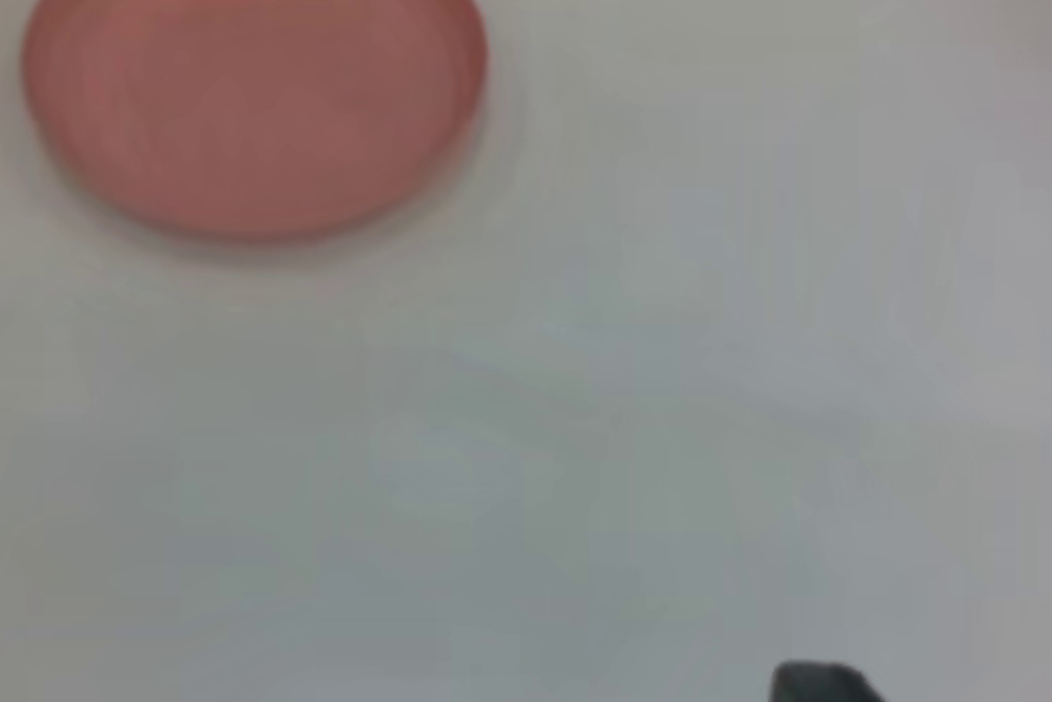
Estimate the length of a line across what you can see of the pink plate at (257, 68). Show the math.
Physical size ≈ 20.2 cm
Edge pixels: (22, 79), (484, 79)
Apparent size = 484 - 22 = 462 px
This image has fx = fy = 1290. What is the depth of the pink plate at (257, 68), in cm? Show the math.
Distance from the camera = focal length × physical size / apparent size = 1290 × 20.2 / 462 = 56.4 cm
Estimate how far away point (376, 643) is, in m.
0.449
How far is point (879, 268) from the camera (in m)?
0.544
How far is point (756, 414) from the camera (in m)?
0.504
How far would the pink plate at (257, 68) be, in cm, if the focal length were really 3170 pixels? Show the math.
Distance from the camera = focal length × physical size / apparent size = 3170 × 20.2 / 462 = 138.6 cm
